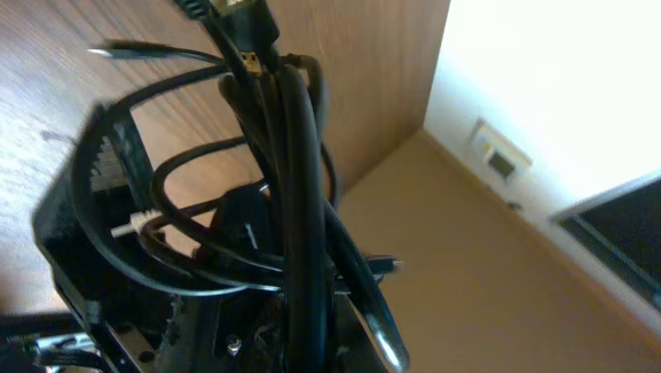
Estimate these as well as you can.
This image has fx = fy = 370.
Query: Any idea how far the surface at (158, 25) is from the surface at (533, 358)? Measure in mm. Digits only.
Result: 948
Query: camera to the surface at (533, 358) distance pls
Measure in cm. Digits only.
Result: 83.4
